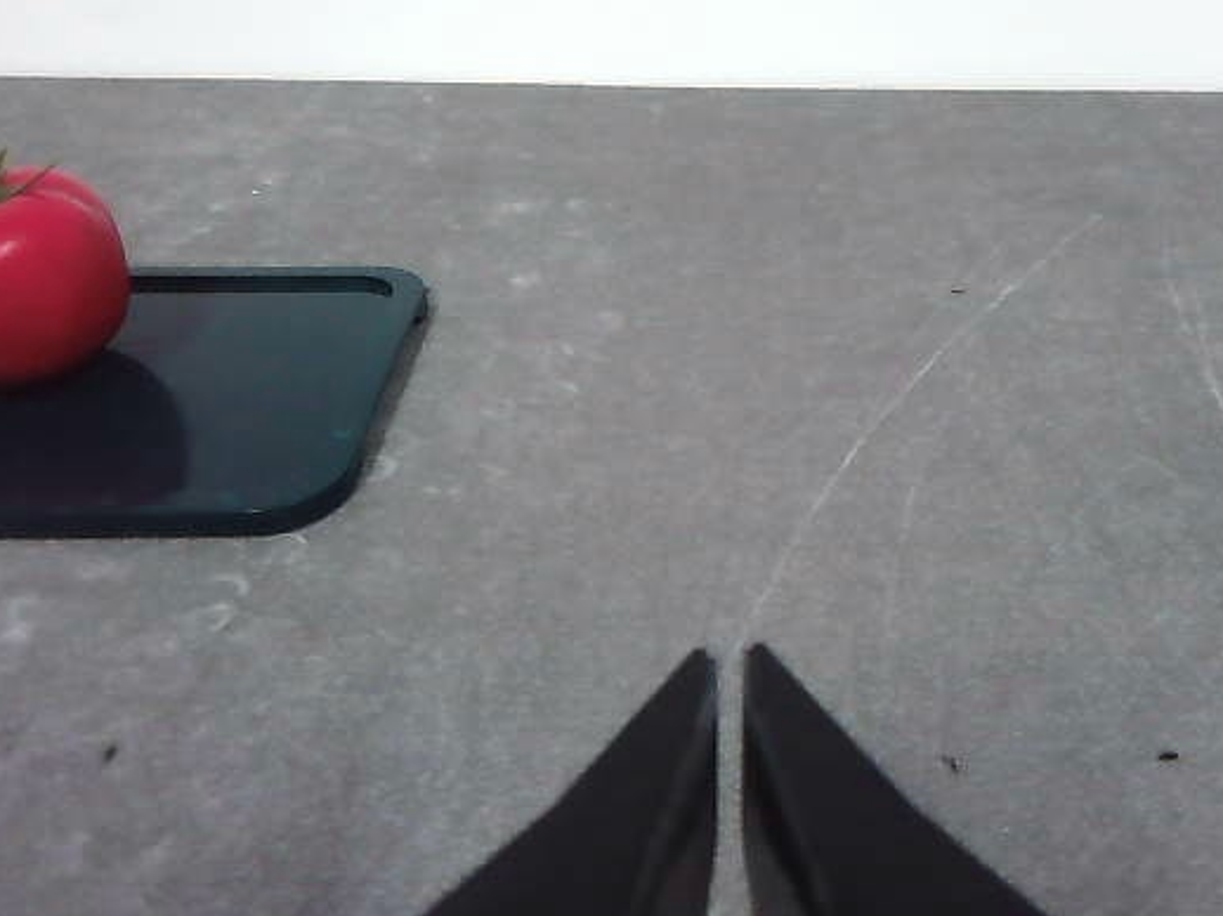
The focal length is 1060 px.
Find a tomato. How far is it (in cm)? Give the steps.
Position in the image: (36, 251)
Edge pixels: (40, 173), (40, 378)
Size in the image = 378 - 173 = 205 px
Physical size ~ 6.8 cm
Depth = focal length * physical size / size in the image = 1060 * 6.8 / 205 = 35.2 cm
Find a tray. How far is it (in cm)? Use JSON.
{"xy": [220, 419], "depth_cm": 35.2}
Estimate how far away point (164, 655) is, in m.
0.27
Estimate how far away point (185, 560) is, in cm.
30.3
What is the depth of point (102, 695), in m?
0.26
